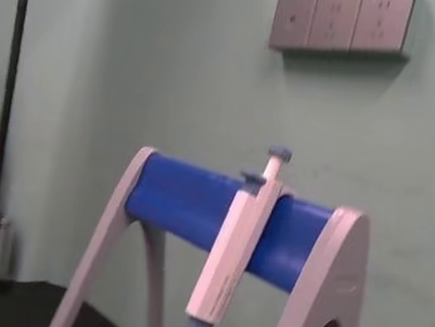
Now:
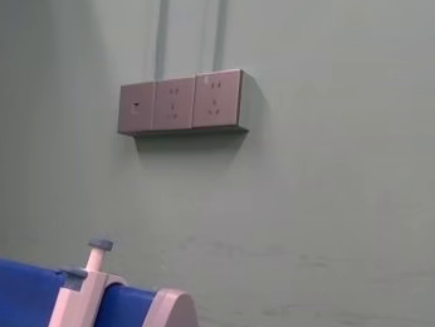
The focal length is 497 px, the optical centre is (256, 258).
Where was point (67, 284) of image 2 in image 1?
[245, 188]
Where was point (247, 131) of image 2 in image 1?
[408, 59]
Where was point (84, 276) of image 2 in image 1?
[263, 182]
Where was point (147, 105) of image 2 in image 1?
[304, 20]
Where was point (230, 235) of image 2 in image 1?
[371, 169]
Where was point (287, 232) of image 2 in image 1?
[434, 173]
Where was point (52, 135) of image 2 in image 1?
[198, 44]
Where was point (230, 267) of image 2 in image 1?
[365, 201]
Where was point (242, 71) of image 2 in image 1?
out of view
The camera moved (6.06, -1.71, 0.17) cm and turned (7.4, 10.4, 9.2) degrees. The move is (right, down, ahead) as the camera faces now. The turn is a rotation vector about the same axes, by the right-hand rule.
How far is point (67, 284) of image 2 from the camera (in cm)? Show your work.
In image 1: (245, 188)
Lens distortion: small
With the camera's turn undone = (245, 188) rotated by (-7.4, -10.4, -9.2) degrees = (148, 262)
Shift in x = 148 - 67 = 81 px
Pixels from centre = 148 - 256 = -108 px
Depth = (focal length * move right - pixels from centre * move ahead) / shift = (497 * 6.06 - (-108) * 0.17) / 81 = (3011.82 - (-18.36)) / 81 = 3030.18 / 81 = 37.4 cm
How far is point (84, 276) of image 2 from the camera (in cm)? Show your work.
In image 1: (263, 182)
Lens distortion: small
With the camera's turn undone = (263, 182) rotated by (-7.4, -10.4, -9.2) degrees = (165, 253)
Shift in x = 165 - 84 = 81 px
Pixels from centre = 165 - 256 = -91 px
Depth = (focal length * move right - pixels from centre * move ahead) / shift = (497 * 6.06 - (-91) * 0.17) / 81 = (3011.82 - (-15.47)) / 81 = 3027.29 / 81 = 37.4 cm
